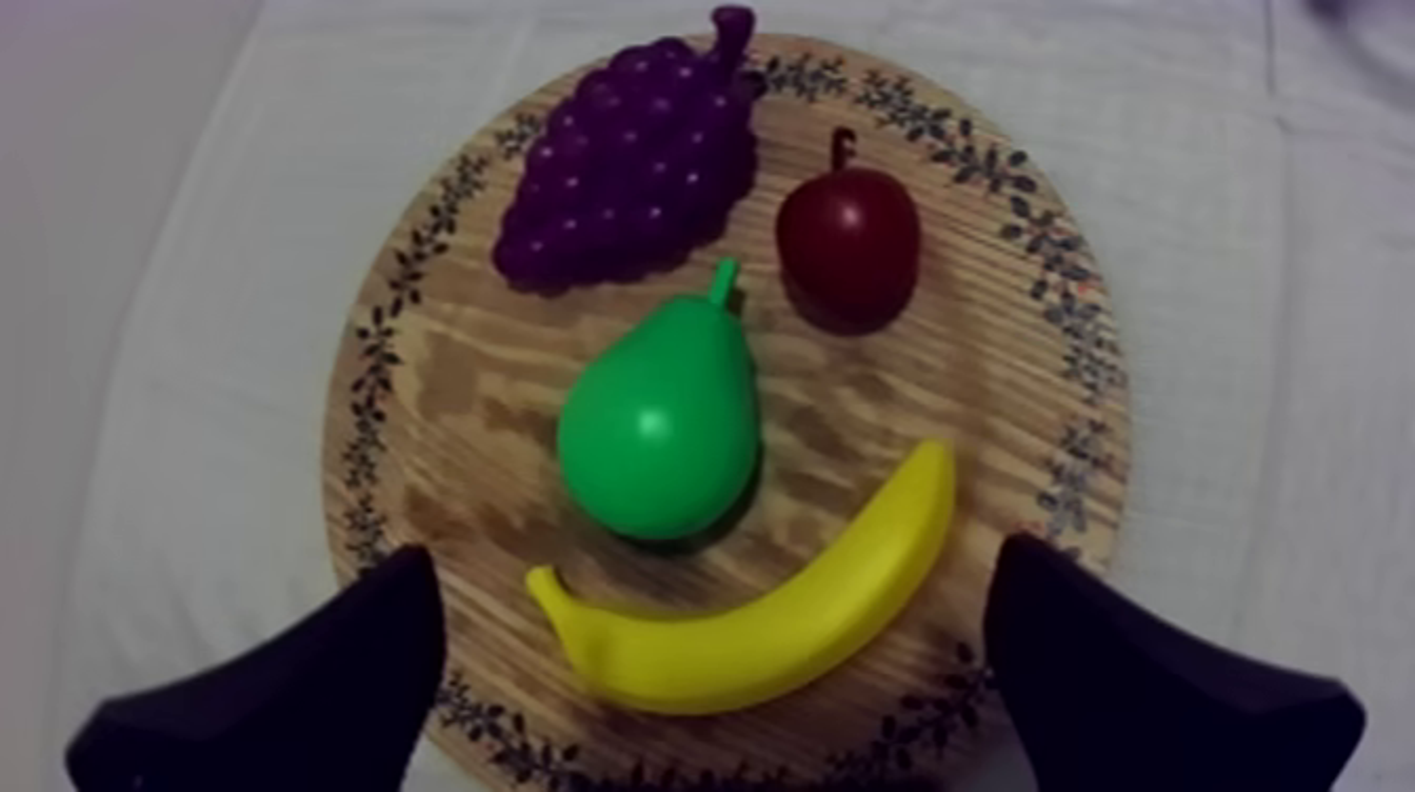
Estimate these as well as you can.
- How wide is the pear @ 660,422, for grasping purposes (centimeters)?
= 6
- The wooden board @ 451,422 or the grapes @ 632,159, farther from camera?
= wooden board
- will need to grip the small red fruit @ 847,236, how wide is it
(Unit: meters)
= 0.05
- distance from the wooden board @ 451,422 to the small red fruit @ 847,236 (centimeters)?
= 18
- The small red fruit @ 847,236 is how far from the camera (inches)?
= 10
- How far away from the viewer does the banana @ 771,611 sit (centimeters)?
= 25
